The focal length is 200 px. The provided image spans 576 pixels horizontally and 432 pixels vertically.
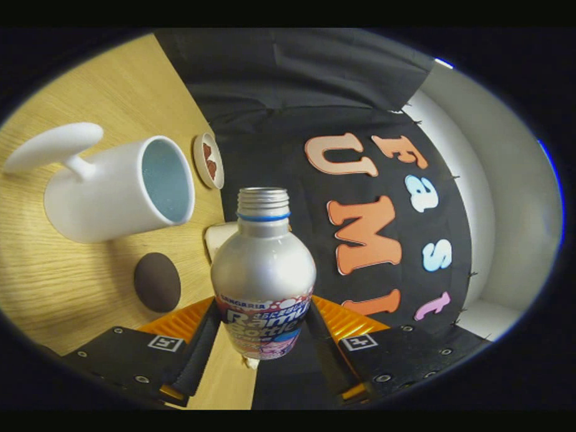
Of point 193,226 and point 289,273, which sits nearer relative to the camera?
point 289,273

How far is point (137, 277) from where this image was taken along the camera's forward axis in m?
0.154

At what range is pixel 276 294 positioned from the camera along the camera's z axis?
99 mm

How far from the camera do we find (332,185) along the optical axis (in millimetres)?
693

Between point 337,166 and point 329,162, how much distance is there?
0.118 feet

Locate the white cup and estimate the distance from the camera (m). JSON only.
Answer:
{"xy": [118, 188], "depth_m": 0.080}

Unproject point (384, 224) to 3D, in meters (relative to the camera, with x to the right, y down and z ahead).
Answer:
(0.349, 0.029, 0.678)

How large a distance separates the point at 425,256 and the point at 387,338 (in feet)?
2.586

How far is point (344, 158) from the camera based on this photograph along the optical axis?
70.9cm

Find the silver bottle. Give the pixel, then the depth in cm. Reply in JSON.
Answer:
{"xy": [263, 269], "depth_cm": 9.9}

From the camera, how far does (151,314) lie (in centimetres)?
15.5

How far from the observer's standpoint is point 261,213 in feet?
0.333

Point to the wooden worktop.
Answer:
(59, 275)

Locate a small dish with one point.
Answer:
(208,161)

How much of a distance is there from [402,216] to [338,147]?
38.1 centimetres

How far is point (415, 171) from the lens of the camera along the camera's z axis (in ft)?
2.345

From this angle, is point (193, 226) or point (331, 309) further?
point (193, 226)

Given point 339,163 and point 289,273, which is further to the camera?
point 339,163

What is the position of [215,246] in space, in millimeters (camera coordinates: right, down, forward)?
(-149, 72, 401)

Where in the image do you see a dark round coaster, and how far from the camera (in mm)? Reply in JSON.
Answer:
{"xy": [157, 281], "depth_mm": 190}

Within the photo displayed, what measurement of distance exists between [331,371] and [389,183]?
0.767 m

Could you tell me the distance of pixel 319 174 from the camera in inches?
27.38
